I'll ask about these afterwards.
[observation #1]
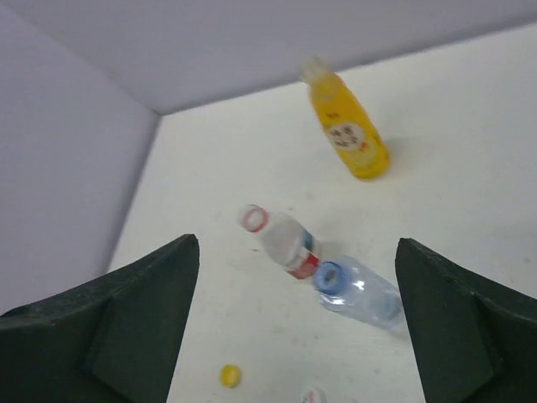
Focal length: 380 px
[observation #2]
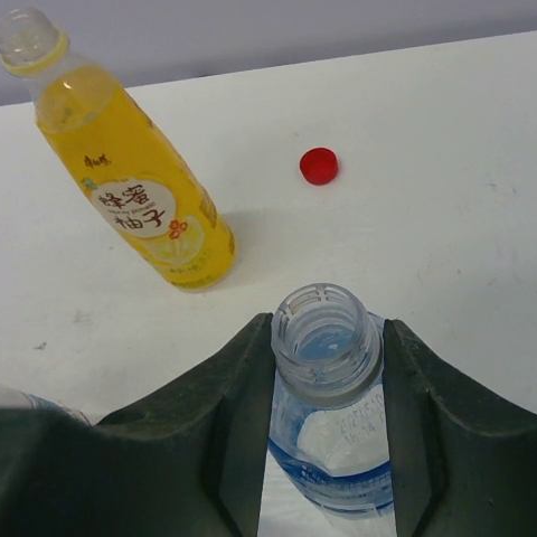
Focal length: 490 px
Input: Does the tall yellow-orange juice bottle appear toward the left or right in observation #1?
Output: right
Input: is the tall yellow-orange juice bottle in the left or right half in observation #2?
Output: left
